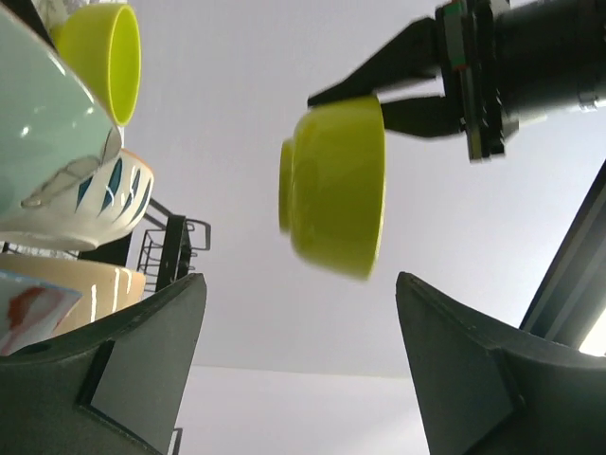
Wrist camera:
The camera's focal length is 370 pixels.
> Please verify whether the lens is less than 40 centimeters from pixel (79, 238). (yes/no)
Yes.
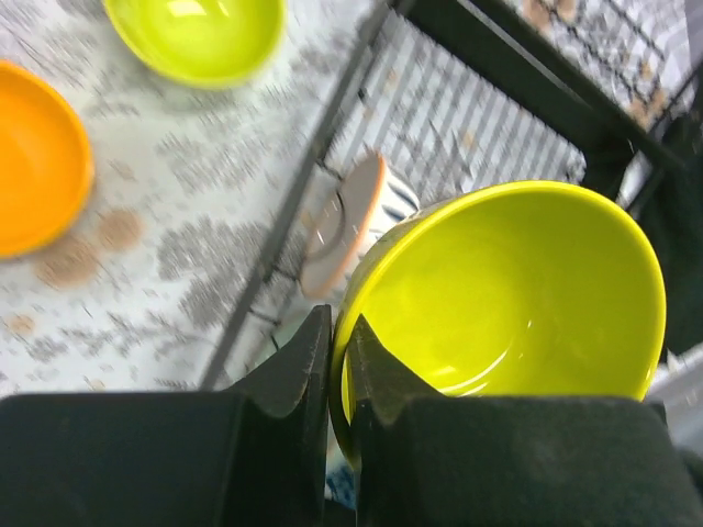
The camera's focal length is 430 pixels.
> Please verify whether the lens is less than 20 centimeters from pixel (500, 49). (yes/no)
No.
